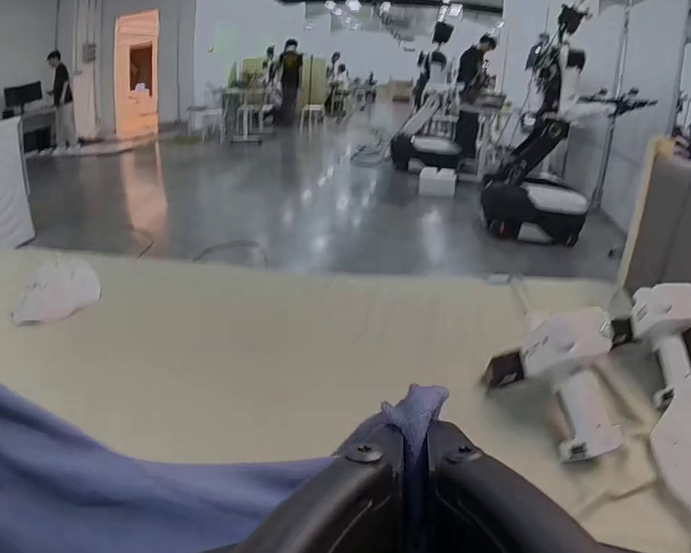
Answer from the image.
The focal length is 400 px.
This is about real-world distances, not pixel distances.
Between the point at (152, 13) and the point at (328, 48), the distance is 335.9 cm.
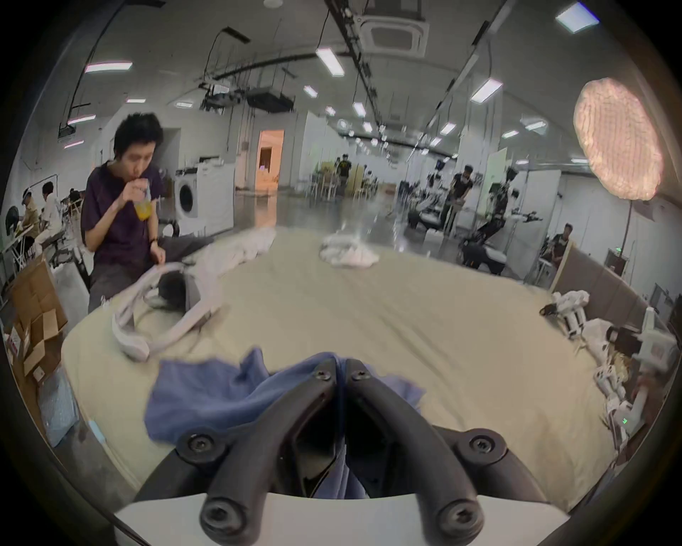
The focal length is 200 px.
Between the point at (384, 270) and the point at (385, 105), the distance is 750.1 cm.
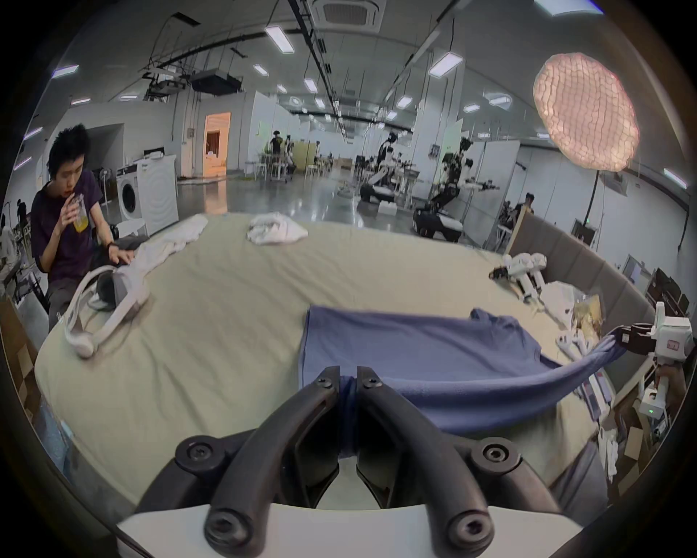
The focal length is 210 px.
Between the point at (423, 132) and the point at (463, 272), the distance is 567.0 cm.
